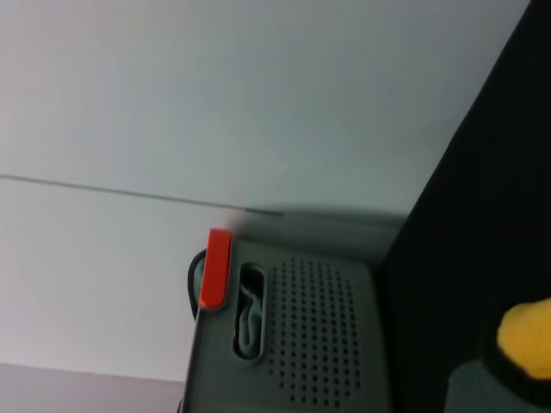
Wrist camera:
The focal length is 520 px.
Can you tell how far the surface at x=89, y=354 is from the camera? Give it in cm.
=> Approximately 82.4 cm.
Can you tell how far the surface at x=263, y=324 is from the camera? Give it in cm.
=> Approximately 50.6 cm.
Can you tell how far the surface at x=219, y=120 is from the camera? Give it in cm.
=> Approximately 53.7 cm.
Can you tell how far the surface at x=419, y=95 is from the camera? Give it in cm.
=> Approximately 51.4 cm.
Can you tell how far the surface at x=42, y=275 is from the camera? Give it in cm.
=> Approximately 69.9 cm.
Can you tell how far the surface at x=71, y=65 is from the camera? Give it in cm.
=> Approximately 50.0 cm.
